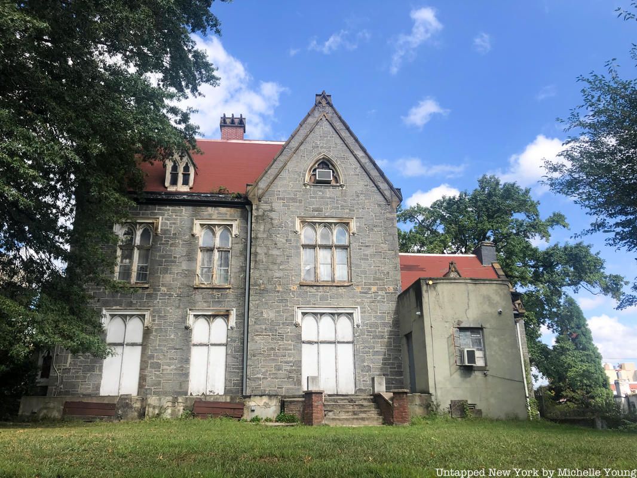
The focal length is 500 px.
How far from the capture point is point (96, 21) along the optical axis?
13359 mm

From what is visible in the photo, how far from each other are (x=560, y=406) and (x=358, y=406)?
65.7 feet

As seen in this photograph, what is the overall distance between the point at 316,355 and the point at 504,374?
620 centimetres

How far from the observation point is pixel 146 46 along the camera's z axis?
1538 centimetres

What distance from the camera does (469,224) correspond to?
32.3m

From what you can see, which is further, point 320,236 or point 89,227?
point 320,236

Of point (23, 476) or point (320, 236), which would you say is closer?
point (23, 476)

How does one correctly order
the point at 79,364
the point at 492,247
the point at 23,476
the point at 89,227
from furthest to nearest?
the point at 492,247 > the point at 79,364 > the point at 89,227 > the point at 23,476

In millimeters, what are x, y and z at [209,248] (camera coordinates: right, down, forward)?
(-4037, 343, 18656)

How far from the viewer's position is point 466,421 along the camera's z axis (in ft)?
47.0

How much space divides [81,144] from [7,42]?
9.13ft

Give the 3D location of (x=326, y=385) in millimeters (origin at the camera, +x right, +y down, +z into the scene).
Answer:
(280, 5099, 17516)

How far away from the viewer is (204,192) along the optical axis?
19.1m

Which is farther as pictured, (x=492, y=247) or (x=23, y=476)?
(x=492, y=247)

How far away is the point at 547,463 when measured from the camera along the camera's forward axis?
278 inches

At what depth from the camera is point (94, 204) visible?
1480cm

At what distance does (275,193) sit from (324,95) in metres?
4.73

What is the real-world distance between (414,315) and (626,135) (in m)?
9.45

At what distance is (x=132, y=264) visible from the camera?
18219 millimetres

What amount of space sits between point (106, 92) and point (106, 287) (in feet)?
18.3

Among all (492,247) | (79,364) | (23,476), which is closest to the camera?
(23,476)

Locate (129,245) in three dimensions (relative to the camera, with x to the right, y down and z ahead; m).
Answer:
(-6.90, 0.25, 18.38)

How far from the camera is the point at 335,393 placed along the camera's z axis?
57.1 ft
